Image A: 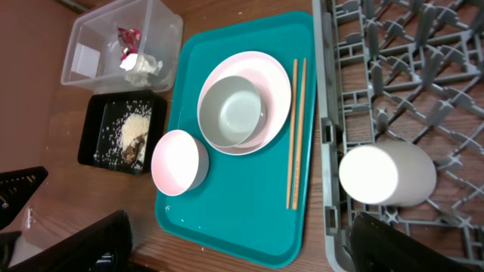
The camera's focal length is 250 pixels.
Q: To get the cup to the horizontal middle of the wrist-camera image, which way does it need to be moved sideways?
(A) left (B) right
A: (A) left
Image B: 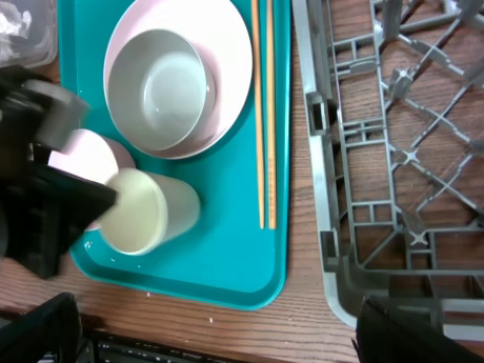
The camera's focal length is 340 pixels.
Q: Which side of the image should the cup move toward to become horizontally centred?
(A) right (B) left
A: (A) right
